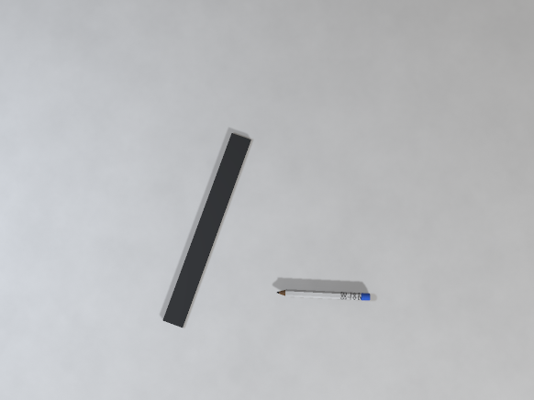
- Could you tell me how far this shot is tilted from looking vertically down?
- ~7 degrees
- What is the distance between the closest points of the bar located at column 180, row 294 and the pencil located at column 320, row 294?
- ~84 millimetres
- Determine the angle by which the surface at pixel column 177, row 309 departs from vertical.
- ~90 degrees
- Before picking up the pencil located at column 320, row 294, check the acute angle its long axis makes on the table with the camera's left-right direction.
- ~3 degrees
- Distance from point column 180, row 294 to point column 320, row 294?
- ~153 millimetres
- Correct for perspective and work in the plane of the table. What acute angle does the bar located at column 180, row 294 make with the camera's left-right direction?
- ~70 degrees
